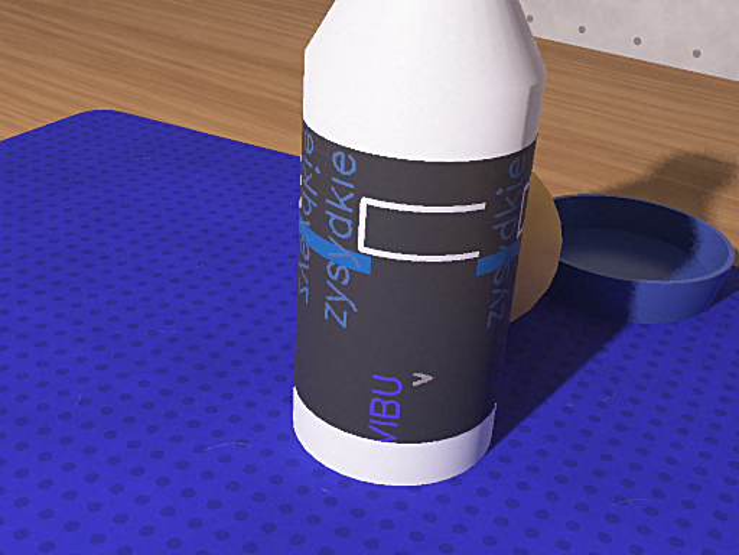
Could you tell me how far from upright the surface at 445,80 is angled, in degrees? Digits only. 29
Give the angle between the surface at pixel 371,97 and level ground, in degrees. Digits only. 90
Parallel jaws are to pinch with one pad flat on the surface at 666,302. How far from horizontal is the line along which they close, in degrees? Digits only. 12
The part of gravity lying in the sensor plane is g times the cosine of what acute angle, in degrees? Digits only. 28
